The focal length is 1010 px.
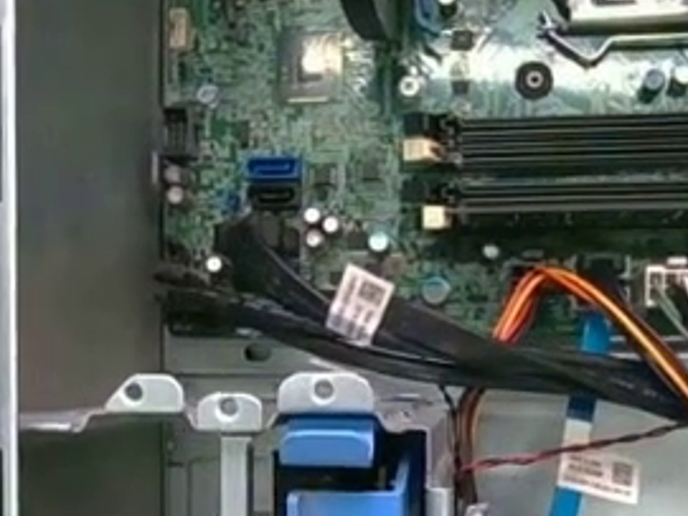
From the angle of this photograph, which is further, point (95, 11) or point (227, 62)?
point (227, 62)

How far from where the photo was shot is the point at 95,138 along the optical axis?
27.3 centimetres

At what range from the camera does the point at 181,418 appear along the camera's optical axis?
0.622ft

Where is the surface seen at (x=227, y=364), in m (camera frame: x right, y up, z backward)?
(-0.039, -0.036, -0.339)

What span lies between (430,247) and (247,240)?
68 mm

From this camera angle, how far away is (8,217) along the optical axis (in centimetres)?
18.5

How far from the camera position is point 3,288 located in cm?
18.3

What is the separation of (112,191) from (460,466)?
123 millimetres

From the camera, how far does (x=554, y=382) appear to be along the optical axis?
0.26m

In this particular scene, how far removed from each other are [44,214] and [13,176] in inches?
1.89

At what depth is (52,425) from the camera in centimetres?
19.1

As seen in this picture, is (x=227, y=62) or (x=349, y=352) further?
(x=227, y=62)

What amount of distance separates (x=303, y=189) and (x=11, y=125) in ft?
0.50

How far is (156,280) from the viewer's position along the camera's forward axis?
321mm

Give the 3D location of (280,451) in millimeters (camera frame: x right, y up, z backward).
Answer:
(-11, -35, -180)

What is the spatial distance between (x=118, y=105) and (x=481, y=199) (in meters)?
0.11

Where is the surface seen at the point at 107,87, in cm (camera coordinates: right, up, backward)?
(-6.5, 4.6, -28.5)

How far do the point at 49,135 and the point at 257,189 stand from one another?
101 mm

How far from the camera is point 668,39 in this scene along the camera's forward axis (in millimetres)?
320

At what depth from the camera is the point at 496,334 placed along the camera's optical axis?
0.28m
